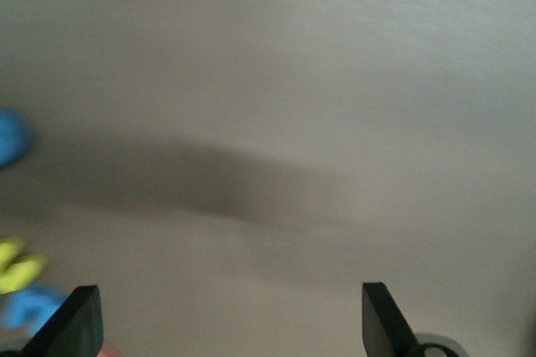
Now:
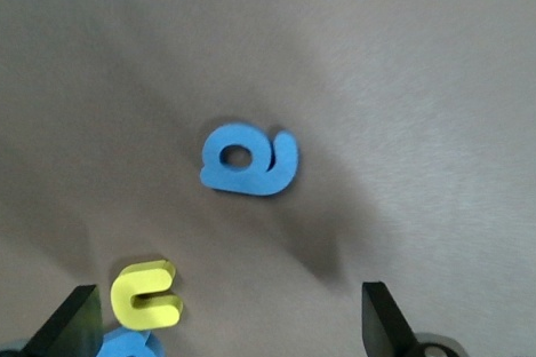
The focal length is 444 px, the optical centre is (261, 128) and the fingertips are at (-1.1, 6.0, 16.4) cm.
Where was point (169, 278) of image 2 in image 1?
[17, 246]
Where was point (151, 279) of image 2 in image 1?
[2, 253]
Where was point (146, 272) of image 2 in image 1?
out of view
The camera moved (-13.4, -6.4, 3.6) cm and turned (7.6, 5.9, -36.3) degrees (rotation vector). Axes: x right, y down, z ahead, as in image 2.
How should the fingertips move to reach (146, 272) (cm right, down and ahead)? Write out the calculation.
Match in image 1: out of view, so can't triangulate
Depth by eye ≈ 16.2 cm
Right of the camera = (x - centre x) · depth / focal length = (146 - 261) · 16.2 / 444 = -4.2 cm
Down from the camera = (y - centre y) · depth / focal length = (272 - 128) · 16.2 / 444 = 5.3 cm
From the fingertips = (right, down, depth) - fingertips = (-4.2, 5.3, 16.2) - (-1.1, 6.0, 16.4) = (-3.1, -0.7, -0.2) cm
Between the fingers? maybe
